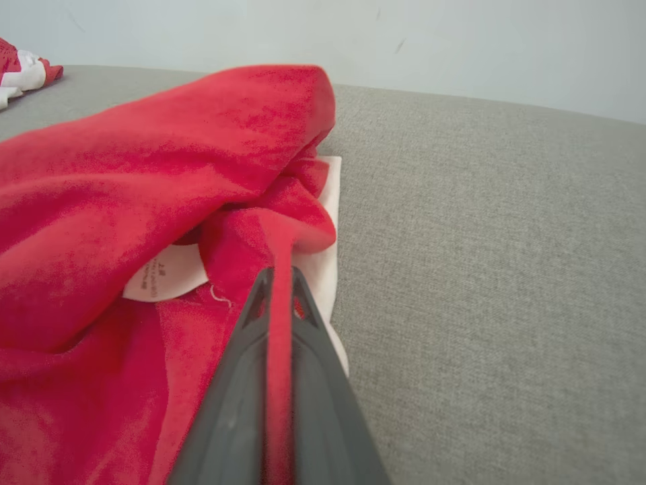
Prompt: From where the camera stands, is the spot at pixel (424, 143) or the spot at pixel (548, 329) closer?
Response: spot at pixel (548, 329)

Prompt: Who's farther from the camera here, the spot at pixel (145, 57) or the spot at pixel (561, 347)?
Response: spot at pixel (145, 57)

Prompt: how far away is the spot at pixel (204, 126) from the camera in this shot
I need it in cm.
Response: 12.8

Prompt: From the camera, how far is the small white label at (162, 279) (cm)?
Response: 13.3

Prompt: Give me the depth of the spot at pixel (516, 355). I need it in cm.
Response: 13.0

